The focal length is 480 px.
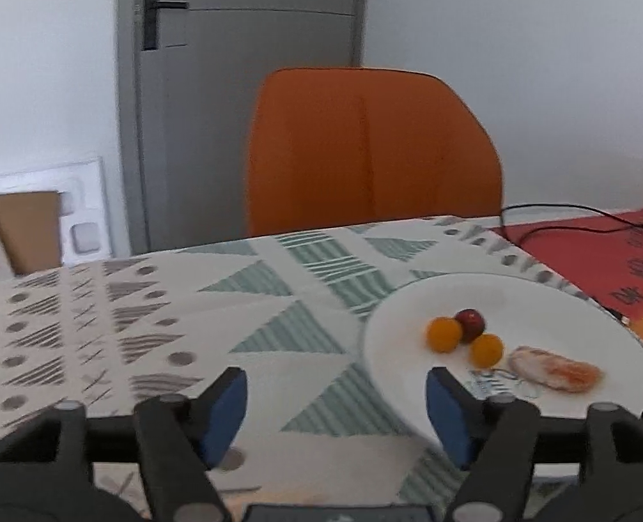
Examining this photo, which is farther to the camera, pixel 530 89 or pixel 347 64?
pixel 347 64

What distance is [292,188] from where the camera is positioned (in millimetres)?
687

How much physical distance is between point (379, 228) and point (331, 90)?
0.329 meters

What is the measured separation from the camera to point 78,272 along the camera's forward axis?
1.344 ft

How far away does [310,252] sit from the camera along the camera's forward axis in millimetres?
468

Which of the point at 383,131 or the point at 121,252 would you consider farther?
the point at 121,252

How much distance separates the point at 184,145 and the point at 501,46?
1.051 m

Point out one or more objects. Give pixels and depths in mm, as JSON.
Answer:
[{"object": "plate", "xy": [587, 331], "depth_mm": 318}]

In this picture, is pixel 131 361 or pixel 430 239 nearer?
pixel 131 361

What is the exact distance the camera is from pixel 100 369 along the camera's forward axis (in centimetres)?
29.5

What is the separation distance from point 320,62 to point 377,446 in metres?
1.585

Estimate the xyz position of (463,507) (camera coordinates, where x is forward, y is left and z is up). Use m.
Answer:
(0.061, -0.021, -0.036)

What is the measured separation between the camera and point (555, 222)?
0.601 metres

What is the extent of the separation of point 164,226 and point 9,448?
1643 millimetres

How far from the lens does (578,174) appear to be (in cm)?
91.6

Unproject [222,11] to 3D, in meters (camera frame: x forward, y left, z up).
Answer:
(1.396, 0.332, 0.821)

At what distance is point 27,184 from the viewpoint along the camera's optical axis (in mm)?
1350

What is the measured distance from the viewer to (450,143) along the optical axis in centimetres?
80.7
